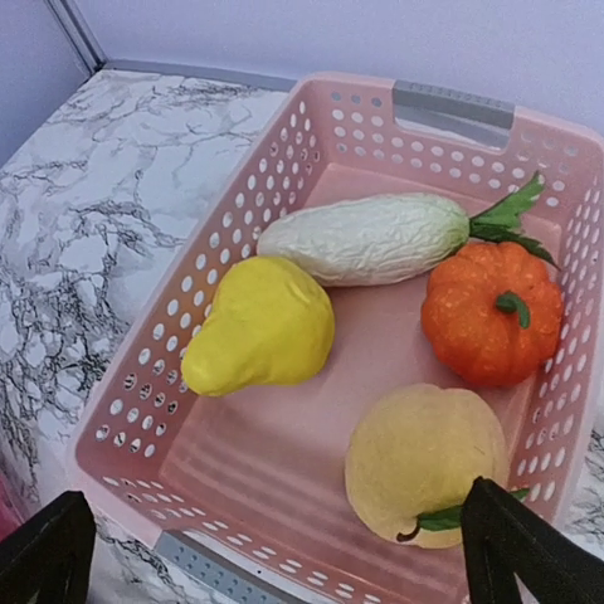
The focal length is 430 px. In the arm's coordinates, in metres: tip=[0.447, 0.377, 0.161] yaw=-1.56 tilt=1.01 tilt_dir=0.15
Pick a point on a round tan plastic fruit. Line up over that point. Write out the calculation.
Round tan plastic fruit: at (420, 447)
Spot straight below the gripper: (333, 521)
Error right in the image ≈ 0.041 m
Error up in the image ≈ 0.024 m
Image right, in the arm's axes = (cos(yaw), sin(yaw)) = (cos(-1.56), sin(-1.56)) = (0.011, -1.000)
Image up, in the arm's axes = (-sin(yaw), cos(yaw)) = (1.000, 0.011)
Move = error right · image right + error up · image up = 0.041 · (0.011, -1.000) + 0.024 · (1.000, 0.011) = (0.024, -0.041) m
Target = tip + move = (0.447, 0.377) + (0.024, -0.041) = (0.471, 0.336) m
Distance to move = √(0.024² + (-0.041)²) = 0.048 m
Already lined up (within 0.02 m)? 0.048 ≥ 0.02, so no
